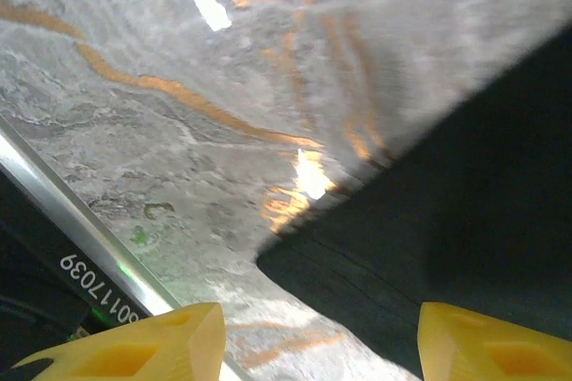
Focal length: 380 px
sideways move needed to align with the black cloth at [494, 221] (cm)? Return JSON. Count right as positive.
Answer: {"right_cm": 4.1}
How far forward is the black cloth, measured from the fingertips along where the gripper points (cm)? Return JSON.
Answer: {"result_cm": 0.9}
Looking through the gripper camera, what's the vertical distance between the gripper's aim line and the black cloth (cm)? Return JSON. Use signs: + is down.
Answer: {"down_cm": -2.4}
